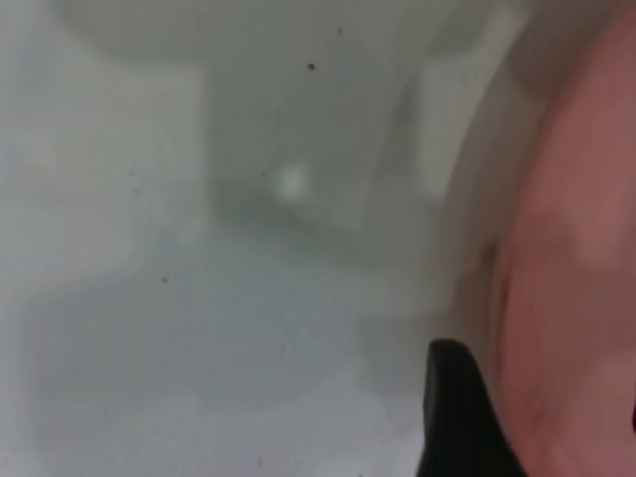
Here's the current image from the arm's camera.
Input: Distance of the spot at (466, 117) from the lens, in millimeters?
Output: 150 millimeters
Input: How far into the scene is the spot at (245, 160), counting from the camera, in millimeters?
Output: 145 millimeters
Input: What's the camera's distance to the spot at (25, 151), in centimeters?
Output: 13.7 centimeters
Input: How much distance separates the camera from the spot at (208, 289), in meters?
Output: 0.151 meters
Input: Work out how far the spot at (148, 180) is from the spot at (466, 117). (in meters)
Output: 0.078 meters
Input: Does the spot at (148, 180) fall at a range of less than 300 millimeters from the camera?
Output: yes
